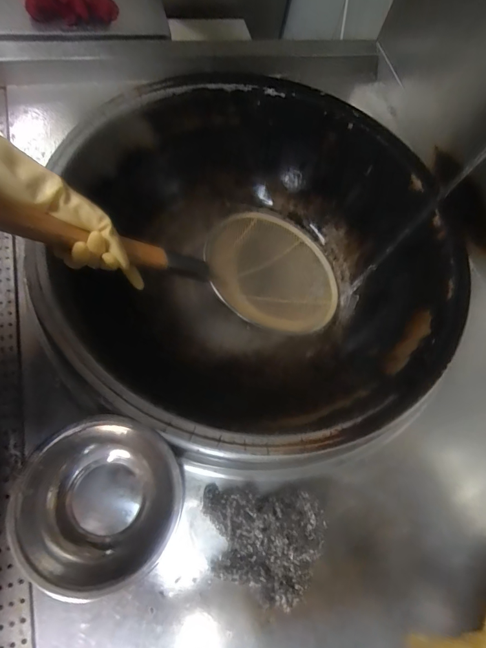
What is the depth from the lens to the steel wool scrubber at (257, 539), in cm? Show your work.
Edges: (284, 487), (284, 612)
Actual size across the line of sight: about 15.7 cm
Size in the image = 612 - 487 = 125 px
Focal length: about 370 px
Depth = focal length * actual size / size in the image = 370 * 15.7 / 125 = 46.5 cm
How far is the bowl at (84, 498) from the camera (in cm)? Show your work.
Edges: (95, 417), (95, 599)
Actual size across the line of sight: about 22.4 cm
Size in the image = 599 - 417 = 182 px
Depth = focal length * actual size / size in the image = 370 * 22.4 / 182 = 45.5 cm
